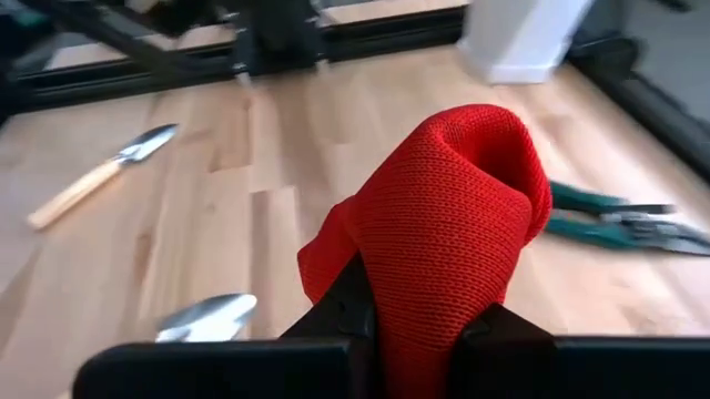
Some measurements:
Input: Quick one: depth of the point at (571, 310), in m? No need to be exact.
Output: Around 0.26 m.
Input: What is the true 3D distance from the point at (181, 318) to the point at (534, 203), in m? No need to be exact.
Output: I get 0.27 m.
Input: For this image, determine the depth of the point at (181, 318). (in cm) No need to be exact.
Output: Somewhere near 27 cm.
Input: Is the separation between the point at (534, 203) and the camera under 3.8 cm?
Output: No.
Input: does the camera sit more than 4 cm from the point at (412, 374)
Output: Yes.
